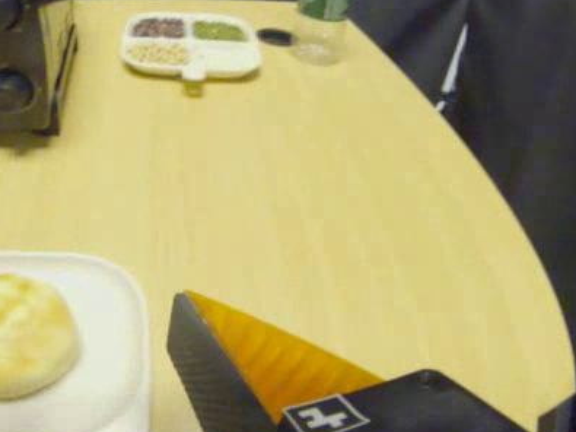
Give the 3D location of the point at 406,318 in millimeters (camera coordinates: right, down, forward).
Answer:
(88, 79, 307)

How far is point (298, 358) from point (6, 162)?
0.313 meters

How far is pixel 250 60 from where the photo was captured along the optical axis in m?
0.478

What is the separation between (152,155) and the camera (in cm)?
36.4

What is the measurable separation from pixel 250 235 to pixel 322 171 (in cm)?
10.2

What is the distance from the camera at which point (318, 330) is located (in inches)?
11.31

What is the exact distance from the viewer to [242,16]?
0.595 meters

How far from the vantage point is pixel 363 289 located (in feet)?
1.040

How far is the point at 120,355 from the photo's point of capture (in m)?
0.238

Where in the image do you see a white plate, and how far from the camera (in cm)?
(118, 384), 22.6 cm

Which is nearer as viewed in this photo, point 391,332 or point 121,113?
point 391,332

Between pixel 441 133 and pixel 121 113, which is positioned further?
pixel 441 133

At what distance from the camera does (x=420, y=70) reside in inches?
40.28

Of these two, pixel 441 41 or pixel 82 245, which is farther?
pixel 441 41

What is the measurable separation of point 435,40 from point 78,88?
0.849m

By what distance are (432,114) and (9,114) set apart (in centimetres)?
42.7

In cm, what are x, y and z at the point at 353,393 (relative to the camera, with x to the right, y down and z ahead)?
(2.0, 4.6, 10.2)

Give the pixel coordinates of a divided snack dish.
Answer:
(190, 44)

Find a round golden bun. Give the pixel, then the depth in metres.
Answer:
[8,336], 0.188 metres

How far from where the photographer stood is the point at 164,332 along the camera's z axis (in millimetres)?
261
